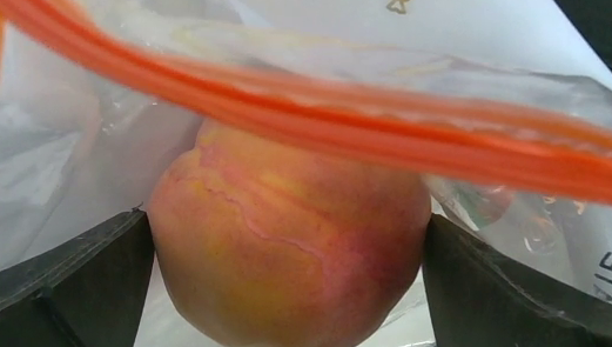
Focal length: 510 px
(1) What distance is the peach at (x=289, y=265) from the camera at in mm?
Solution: Looks like 115 mm.
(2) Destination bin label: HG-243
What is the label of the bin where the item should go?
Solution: The item should go in the bin labeled HG-243.
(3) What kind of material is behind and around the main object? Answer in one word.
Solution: Plastic
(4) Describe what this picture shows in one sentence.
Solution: A round, orange-pink fruit that looks like a peach sits between two dark gripper fingers, with clear plastic around it and an orange strip running across the top.
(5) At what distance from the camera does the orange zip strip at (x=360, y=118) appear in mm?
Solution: Around 120 mm.
